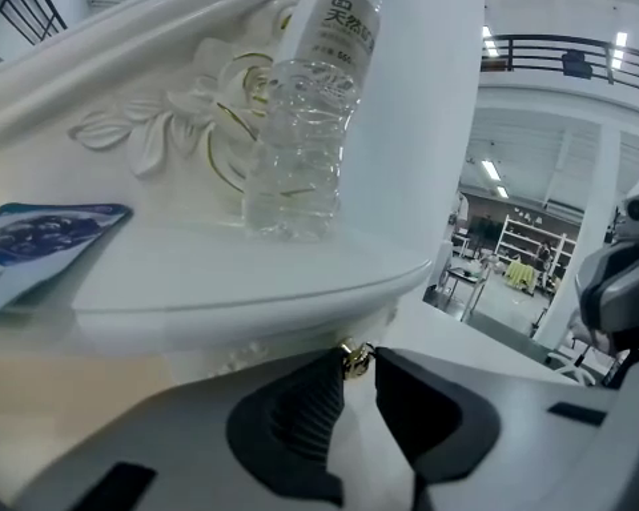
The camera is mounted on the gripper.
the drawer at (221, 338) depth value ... 2 inches
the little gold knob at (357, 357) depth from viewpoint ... 4 inches
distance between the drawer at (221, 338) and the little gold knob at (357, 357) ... 3 inches
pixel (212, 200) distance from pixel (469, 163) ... 165 inches
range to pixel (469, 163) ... 112 inches
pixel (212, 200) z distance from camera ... 6 inches
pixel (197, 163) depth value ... 5 inches
